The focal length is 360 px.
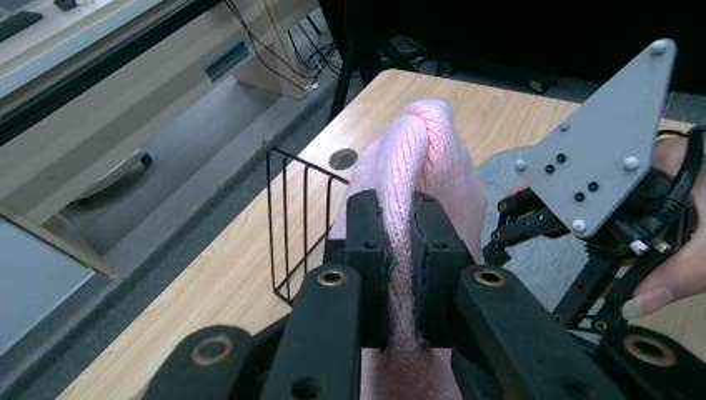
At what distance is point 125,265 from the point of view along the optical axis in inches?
55.03

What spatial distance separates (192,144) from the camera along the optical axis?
180.0 cm

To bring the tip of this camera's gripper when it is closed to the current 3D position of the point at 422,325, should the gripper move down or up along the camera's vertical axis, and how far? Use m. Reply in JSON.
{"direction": "down", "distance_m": 0.021}

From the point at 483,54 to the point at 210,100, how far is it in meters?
1.446

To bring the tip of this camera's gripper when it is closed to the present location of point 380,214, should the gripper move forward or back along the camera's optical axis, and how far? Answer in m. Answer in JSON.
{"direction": "back", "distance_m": 0.018}

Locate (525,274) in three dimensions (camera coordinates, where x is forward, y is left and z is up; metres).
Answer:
(0.402, -0.191, -0.083)

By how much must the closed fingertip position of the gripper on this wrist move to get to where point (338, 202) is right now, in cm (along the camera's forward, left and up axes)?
(42.8, 3.2, 0.4)

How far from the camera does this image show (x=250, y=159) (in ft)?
5.306

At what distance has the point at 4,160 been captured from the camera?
104.7cm

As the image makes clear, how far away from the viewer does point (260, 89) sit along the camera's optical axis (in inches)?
77.90

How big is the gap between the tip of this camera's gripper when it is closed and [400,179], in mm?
20

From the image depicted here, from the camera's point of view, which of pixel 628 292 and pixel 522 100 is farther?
pixel 522 100

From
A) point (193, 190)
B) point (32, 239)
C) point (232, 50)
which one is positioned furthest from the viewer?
point (193, 190)

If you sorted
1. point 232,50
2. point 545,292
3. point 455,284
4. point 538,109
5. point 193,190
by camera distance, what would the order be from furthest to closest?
point 193,190 > point 232,50 > point 538,109 > point 545,292 > point 455,284

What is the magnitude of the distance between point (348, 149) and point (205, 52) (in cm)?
106.9

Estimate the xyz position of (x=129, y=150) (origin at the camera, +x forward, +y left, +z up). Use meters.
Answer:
(1.298, 0.812, 0.178)

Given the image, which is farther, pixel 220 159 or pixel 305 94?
pixel 305 94

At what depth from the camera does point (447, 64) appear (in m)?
1.666

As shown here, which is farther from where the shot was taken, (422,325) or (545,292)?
(545,292)

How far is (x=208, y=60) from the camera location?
1409mm

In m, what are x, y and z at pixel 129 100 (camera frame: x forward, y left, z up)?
(1.238, 0.776, 0.343)

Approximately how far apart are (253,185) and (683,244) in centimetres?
144.4

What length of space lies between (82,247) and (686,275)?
5.506ft

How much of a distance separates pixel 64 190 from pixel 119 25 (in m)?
0.565

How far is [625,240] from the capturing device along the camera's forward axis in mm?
179

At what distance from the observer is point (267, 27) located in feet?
5.117

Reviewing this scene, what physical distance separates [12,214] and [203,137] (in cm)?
85.3
